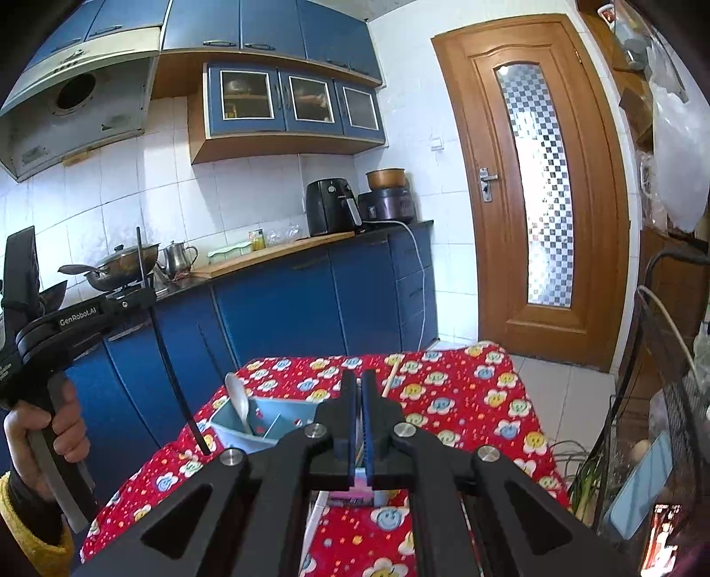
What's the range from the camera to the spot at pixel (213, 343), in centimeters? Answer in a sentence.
I'd estimate 76.5 cm.
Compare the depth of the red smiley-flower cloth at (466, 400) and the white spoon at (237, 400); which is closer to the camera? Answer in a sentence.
The white spoon is closer to the camera.
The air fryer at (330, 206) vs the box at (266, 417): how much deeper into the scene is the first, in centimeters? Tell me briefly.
Something like 94.3 cm.
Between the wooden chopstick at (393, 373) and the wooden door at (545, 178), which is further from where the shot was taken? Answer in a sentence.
The wooden door is deeper.
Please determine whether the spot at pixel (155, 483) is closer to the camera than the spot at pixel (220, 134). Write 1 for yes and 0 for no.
1
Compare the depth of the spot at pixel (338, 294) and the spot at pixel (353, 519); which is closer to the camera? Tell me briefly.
Looks like the spot at pixel (353, 519).
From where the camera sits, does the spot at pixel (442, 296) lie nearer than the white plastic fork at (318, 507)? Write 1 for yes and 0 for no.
0
